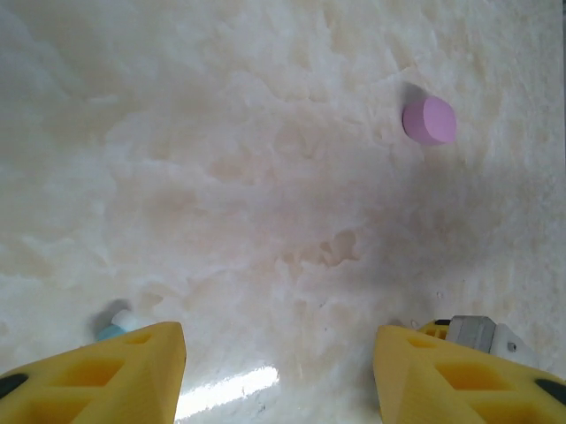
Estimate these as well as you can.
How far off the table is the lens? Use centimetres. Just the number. 19.5
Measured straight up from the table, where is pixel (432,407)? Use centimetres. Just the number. 16.1
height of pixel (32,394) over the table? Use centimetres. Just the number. 12.4
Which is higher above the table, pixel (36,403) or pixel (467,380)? pixel (467,380)
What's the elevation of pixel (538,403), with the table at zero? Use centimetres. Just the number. 17.4
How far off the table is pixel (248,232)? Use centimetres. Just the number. 0.0
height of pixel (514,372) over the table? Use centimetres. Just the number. 16.8
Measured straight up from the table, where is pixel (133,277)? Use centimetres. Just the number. 0.0
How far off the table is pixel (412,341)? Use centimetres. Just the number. 14.9
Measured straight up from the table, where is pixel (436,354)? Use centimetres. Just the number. 15.6
